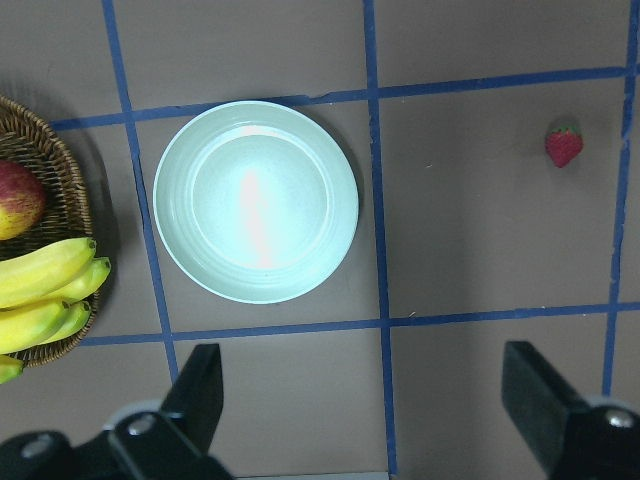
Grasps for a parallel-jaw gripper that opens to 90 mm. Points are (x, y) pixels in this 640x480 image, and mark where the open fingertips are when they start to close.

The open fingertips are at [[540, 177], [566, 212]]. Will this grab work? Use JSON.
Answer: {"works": false, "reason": "misses"}

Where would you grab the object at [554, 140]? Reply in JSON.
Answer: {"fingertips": [[547, 176], [563, 117]]}

